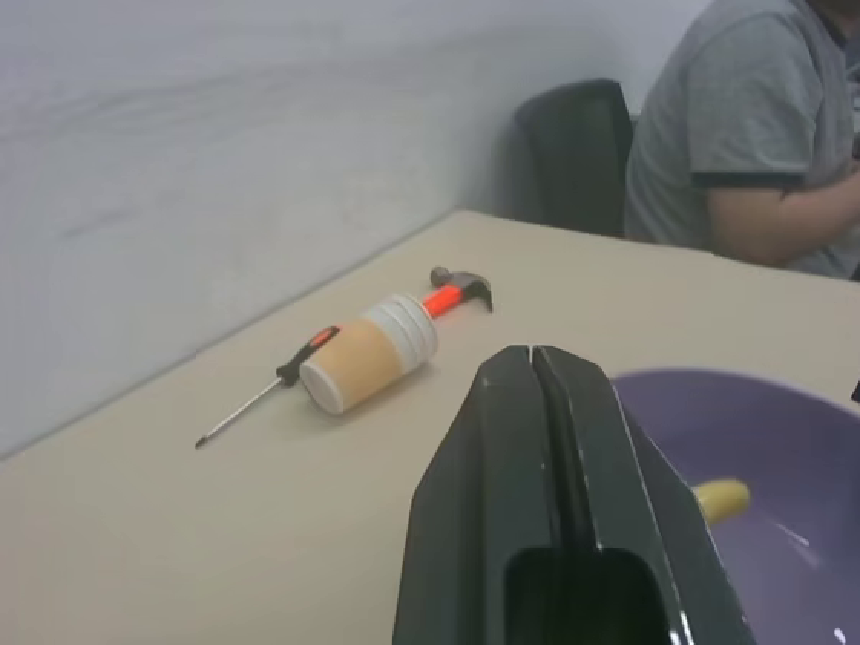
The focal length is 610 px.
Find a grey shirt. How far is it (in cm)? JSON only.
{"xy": [747, 109], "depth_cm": 77.3}
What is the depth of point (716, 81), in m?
0.79
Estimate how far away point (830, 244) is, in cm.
82.6
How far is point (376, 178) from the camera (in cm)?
72.1
